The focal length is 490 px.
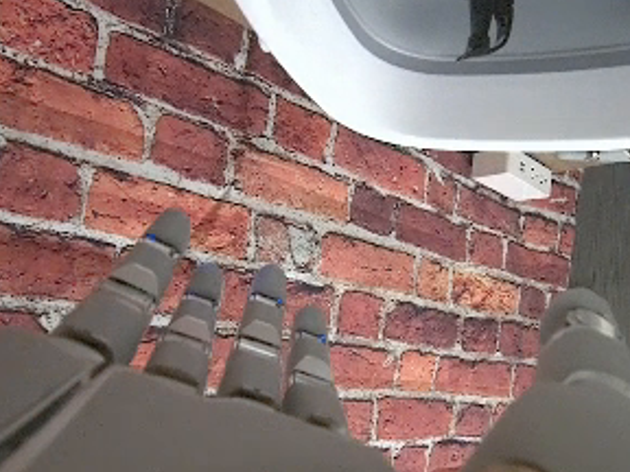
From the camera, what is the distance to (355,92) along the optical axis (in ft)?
0.958

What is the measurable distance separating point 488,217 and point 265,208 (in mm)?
461

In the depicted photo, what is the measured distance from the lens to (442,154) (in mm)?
803

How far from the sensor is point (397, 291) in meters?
0.725

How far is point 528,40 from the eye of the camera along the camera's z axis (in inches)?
11.68

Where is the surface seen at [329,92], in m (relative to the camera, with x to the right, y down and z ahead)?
(0.008, -0.072, 0.276)

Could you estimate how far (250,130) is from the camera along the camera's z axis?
0.587m

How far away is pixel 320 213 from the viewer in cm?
64.2

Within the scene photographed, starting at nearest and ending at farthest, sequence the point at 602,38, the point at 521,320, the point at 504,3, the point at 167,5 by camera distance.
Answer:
the point at 504,3 < the point at 602,38 < the point at 167,5 < the point at 521,320

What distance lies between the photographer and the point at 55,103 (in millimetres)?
480

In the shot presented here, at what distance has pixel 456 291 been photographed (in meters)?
0.808

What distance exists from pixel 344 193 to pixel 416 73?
0.360m

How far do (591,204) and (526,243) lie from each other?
1.185 meters

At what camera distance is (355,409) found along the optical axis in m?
0.666

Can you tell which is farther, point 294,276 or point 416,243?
point 416,243

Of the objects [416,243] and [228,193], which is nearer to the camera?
[228,193]

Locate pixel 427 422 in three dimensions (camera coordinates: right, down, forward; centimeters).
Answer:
(18.1, 27.9, 75.6)

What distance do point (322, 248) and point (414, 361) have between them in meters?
0.245

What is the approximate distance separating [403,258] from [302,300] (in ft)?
0.637

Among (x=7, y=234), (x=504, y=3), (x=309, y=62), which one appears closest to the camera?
(x=504, y=3)

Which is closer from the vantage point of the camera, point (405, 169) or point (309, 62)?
point (309, 62)

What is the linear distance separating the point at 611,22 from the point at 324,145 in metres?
0.404

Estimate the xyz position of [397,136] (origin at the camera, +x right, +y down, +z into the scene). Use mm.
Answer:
(52, -57, 314)
